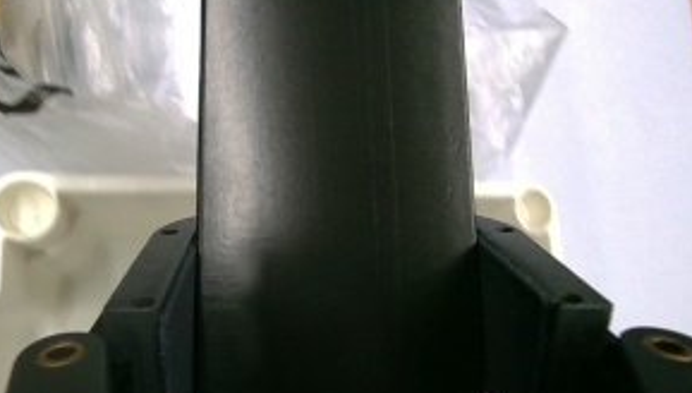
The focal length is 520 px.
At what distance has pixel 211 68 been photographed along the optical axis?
0.284 feet

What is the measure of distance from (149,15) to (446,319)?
206mm

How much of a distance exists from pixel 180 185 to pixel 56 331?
0.336ft

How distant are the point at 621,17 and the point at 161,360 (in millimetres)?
390

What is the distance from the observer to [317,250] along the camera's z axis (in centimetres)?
8.3

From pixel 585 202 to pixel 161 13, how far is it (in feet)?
0.854

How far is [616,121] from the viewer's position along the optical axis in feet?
1.146

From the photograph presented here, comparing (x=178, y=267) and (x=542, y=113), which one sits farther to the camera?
(x=542, y=113)

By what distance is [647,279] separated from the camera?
1.104 feet

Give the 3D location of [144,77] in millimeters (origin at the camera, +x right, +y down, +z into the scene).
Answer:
(-89, -52, 224)

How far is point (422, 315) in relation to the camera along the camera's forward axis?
8.4cm

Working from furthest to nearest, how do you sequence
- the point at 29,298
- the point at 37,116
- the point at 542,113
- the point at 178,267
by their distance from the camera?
the point at 542,113 → the point at 29,298 → the point at 37,116 → the point at 178,267

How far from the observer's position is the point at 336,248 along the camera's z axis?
0.275ft

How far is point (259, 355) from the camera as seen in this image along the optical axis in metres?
0.079

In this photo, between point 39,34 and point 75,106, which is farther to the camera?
point 39,34

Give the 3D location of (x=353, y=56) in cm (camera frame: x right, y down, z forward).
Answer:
(0.1, -2.3, 8.9)

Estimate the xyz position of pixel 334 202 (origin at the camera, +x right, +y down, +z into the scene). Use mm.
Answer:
(-2, 1, 85)

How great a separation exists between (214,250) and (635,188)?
33.1cm

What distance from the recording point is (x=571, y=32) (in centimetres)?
34.7

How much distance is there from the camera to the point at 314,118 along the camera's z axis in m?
0.087

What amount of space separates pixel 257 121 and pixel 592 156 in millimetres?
299

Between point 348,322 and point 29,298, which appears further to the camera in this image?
point 29,298

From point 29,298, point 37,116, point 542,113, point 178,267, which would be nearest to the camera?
point 178,267
